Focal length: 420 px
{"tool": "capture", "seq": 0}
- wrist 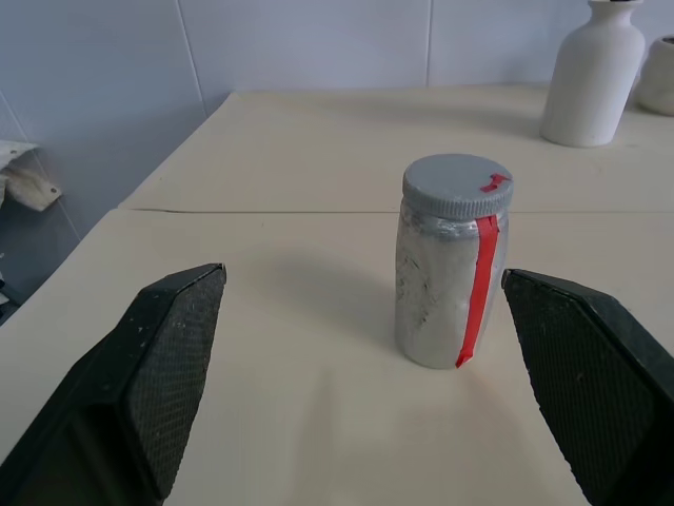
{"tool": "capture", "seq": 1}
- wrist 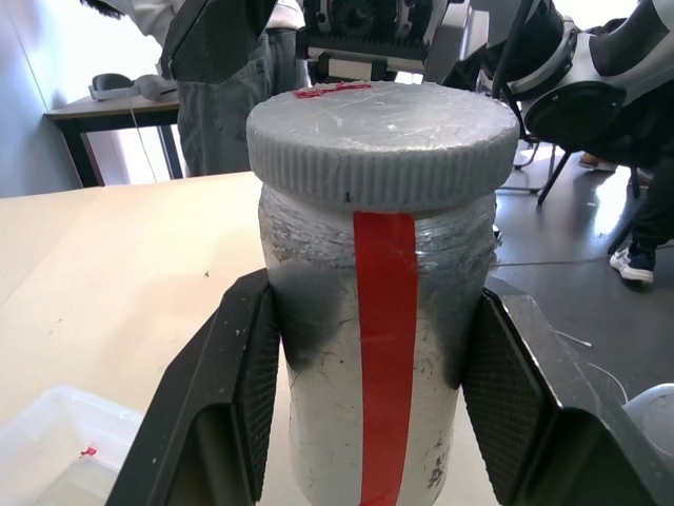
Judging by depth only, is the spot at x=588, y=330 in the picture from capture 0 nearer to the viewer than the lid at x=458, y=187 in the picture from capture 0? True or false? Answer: True
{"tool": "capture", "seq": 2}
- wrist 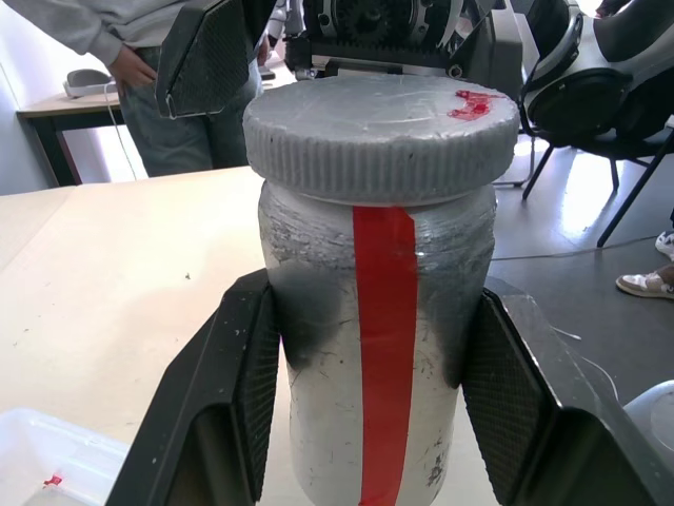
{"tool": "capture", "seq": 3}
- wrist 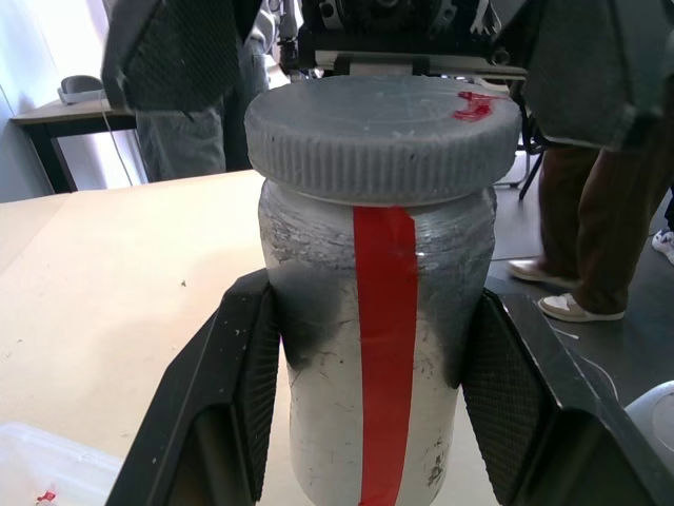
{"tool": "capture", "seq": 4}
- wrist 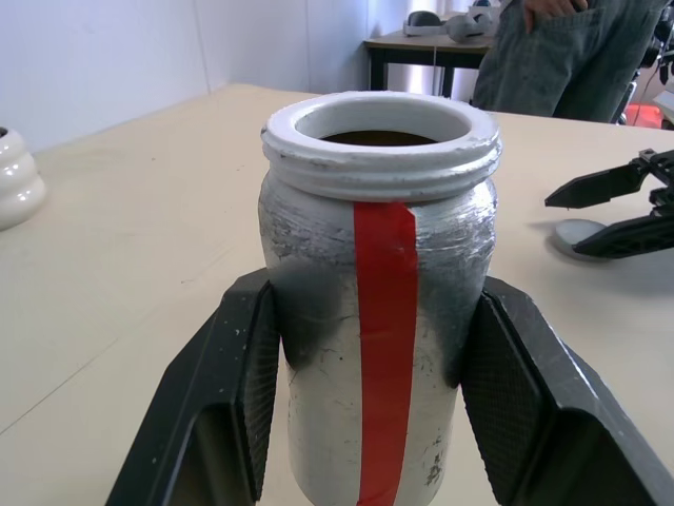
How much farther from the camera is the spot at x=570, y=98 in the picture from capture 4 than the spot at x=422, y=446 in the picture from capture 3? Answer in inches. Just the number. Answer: 33.9
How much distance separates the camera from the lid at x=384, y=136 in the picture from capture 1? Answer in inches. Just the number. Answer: 2.4
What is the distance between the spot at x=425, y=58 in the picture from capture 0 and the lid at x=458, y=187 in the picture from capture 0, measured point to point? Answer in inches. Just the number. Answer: 22.5
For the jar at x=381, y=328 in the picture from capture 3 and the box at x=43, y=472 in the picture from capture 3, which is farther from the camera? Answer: box
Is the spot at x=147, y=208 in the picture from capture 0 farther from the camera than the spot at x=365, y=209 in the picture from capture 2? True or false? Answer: True
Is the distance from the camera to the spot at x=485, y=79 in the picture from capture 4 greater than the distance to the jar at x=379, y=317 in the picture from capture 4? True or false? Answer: True
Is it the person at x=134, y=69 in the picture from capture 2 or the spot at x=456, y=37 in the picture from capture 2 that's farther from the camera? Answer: person at x=134, y=69 in the picture from capture 2
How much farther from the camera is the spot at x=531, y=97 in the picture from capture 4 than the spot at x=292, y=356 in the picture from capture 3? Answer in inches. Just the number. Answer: 32.8
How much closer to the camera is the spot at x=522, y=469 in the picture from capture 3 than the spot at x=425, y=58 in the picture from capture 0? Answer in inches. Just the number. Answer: 23.7
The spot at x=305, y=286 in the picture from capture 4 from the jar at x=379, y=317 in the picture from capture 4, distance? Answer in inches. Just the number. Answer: 0.5
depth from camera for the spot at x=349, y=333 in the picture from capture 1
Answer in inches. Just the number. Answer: 2.8
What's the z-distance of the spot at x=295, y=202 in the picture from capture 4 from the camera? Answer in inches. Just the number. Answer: 2.6
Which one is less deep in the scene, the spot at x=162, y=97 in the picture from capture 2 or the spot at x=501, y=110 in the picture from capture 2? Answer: spot at x=501, y=110 in the picture from capture 2
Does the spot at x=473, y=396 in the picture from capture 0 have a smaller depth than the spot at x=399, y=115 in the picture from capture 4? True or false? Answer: False
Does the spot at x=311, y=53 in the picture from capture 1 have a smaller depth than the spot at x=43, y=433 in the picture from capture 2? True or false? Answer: True
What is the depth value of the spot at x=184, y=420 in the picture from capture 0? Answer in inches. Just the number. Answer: 3.0
